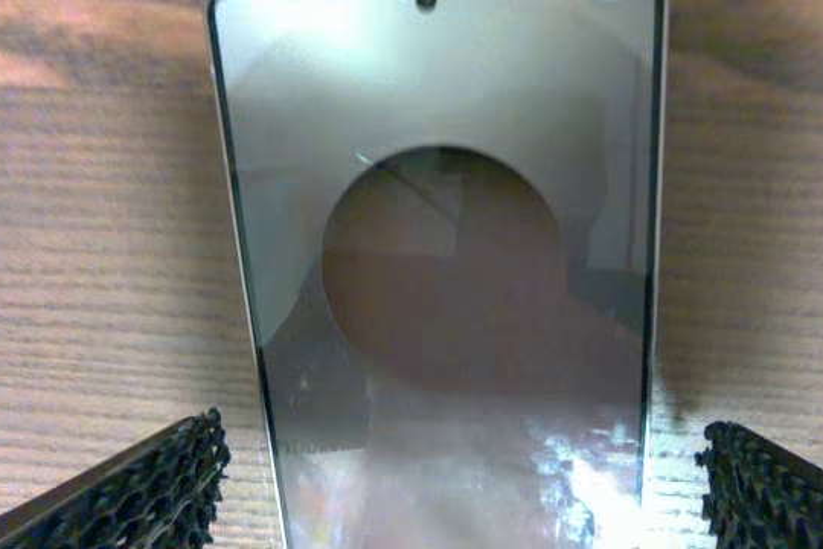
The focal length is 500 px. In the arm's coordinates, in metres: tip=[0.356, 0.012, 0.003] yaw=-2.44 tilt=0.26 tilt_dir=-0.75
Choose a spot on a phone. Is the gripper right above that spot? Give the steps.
Phone: pixel (439, 275)
Going straight down, the gripper lands at: (471, 426)
Error right in the image ≈ -0.007 m
Error up in the image ≈ 0.032 m
Image right, in the arm's axes = (cos(yaw), sin(yaw)) = (cos(-2.44), sin(-2.44)) = (-0.764, -0.645)
Image up, in the arm's axes = (-sin(yaw), cos(yaw)) = (0.645, -0.764)
Move = error right × image right + error up × image up = -0.007 × (-0.764, -0.645) + 0.032 × (0.645, -0.764) = (0.026, -0.020) m
New position = tip + move = (0.356, 0.012) + (0.026, -0.020) = (0.382, -0.008) m
Distance to move = √(0.026² + (-0.020)²) = 0.033 m
Lined up (within 0.02 m)? 0.033 ≥ 0.02, so no
